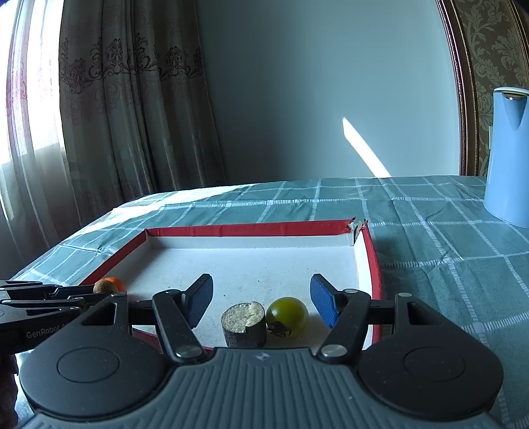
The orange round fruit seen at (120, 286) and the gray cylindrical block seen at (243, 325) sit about 16.3 cm from each other.
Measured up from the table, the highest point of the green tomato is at 3.0 cm.
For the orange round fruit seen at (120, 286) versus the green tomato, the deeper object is the orange round fruit.
